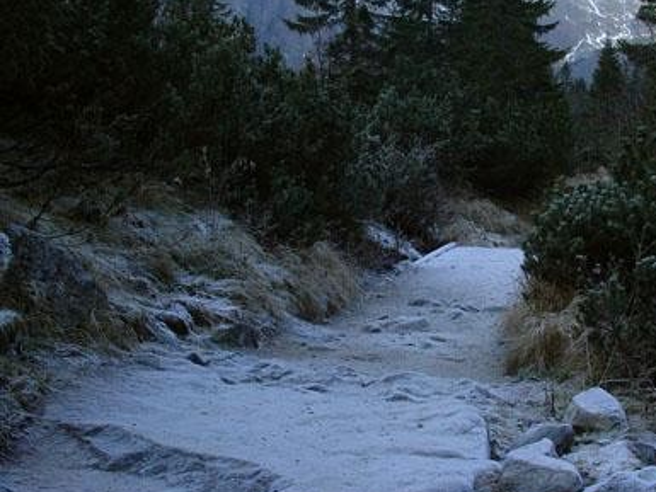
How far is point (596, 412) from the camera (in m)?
3.987
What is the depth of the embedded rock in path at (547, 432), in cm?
371.1
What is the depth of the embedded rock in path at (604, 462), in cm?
338.1
